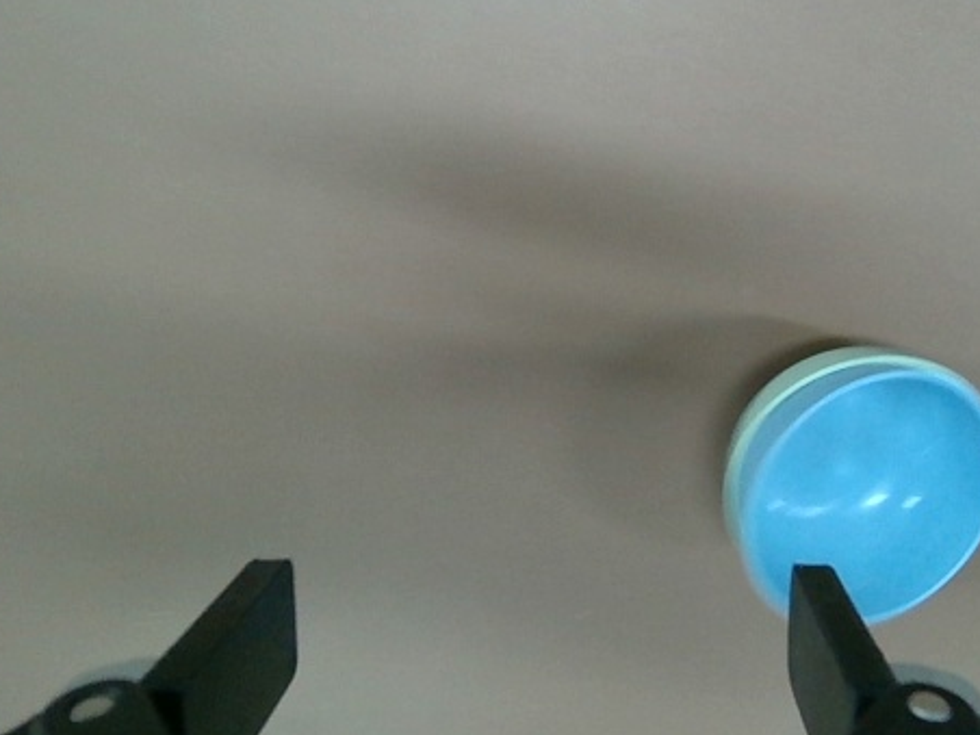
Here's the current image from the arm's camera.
Question: The blue bowl at pixel (868,456) sits on which side of the fingers, left or right?
Answer: right

Question: So how far away from us is the blue bowl at pixel (868,456) in this picture?
Answer: 44.9 cm

